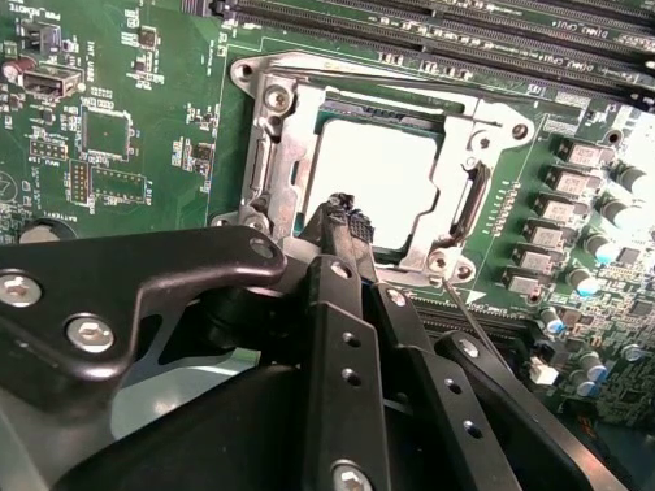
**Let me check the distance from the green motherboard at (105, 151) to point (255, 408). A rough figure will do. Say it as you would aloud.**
five inches

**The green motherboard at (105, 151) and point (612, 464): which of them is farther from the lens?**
point (612, 464)

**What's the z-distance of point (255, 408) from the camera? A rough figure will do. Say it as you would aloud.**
three inches

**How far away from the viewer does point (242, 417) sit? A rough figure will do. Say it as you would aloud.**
three inches

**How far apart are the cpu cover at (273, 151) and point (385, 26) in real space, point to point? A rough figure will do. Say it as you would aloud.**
two inches

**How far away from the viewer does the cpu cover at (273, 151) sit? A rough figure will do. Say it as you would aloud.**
seven inches

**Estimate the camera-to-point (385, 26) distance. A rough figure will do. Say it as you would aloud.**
six inches

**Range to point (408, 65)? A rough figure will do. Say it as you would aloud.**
seven inches

